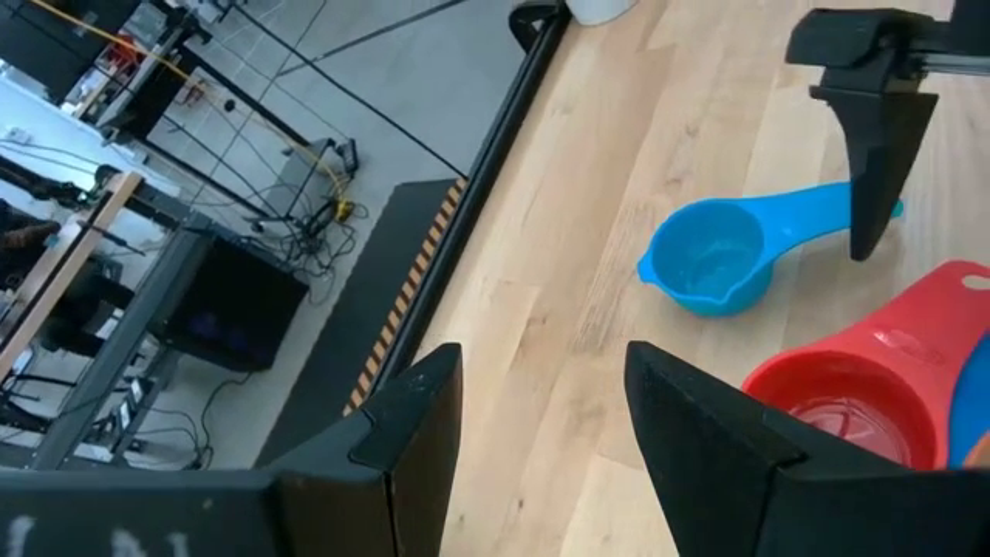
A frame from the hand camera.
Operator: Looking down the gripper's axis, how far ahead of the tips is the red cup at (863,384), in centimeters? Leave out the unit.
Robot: 9.9
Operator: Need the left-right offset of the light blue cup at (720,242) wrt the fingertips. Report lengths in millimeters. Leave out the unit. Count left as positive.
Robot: -137
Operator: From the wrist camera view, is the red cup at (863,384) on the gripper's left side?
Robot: no
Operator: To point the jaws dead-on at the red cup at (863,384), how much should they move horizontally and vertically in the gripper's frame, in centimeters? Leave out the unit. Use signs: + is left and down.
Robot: -15.4, 6.4
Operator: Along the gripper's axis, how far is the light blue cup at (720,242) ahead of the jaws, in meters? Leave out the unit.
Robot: 0.228
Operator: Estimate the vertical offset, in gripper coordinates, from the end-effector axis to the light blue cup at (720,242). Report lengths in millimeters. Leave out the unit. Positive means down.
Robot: 33
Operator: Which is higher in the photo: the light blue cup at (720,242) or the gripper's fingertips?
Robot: the light blue cup at (720,242)
